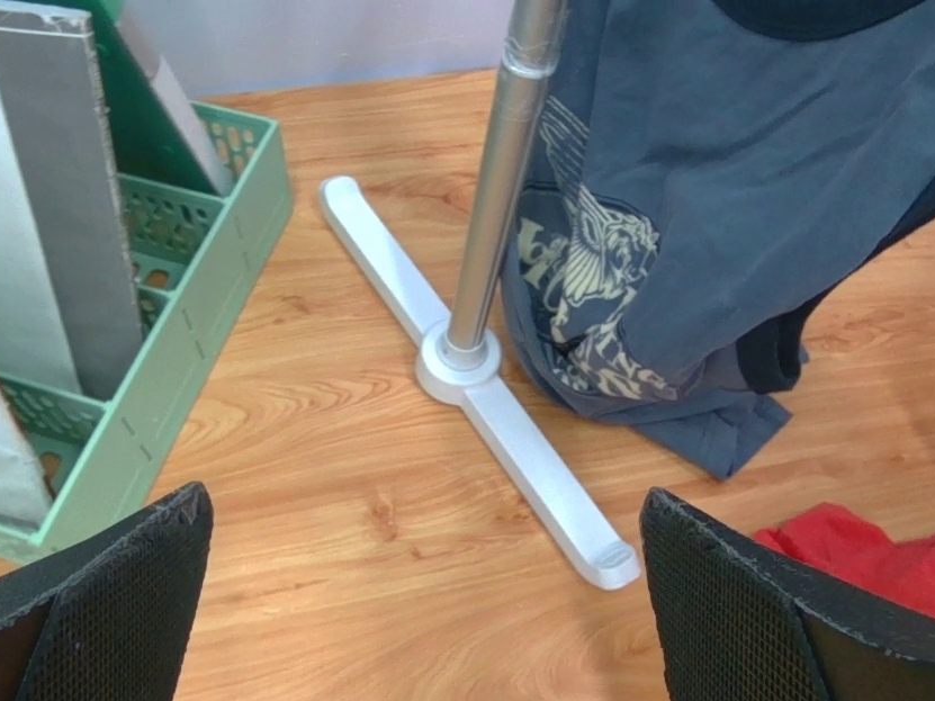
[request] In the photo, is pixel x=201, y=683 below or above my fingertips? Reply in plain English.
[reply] Pixel x=201, y=683 appears below the fingertips in the photo.
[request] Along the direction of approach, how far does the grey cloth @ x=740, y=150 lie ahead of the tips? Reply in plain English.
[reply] Approx. 0.197 m.
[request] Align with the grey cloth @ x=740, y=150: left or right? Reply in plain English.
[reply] My answer: right.
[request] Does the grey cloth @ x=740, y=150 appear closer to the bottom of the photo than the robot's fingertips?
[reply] No.
